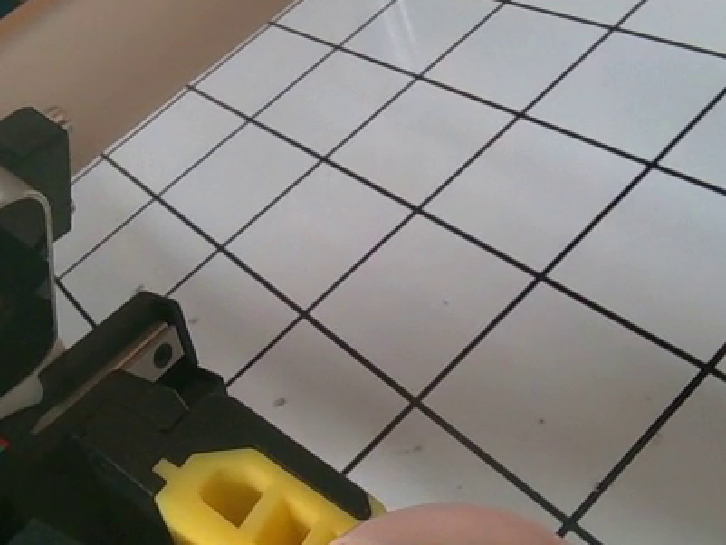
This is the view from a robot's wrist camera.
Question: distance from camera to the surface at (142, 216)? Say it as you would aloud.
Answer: fifty-six centimetres

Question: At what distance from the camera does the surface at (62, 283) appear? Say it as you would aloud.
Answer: fifty-three centimetres

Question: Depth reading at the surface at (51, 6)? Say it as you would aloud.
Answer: sixty-three centimetres

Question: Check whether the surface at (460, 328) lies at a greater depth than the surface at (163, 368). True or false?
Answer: true

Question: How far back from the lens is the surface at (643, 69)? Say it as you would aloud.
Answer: forty-eight centimetres

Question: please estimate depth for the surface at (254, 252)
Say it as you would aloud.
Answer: forty-nine centimetres

